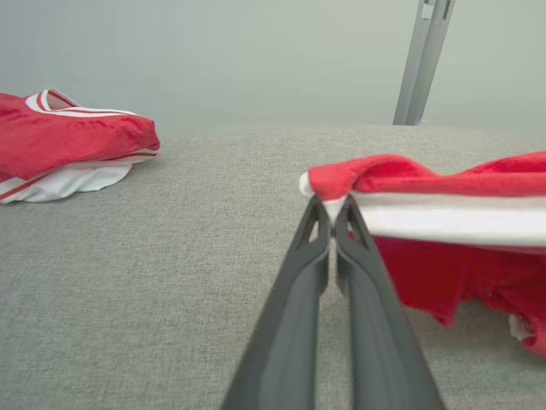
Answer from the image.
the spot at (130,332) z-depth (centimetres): 18.5
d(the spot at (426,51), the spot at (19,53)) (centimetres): 80.8
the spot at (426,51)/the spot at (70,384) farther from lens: spot at (426,51)
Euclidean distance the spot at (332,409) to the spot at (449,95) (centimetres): 72.1
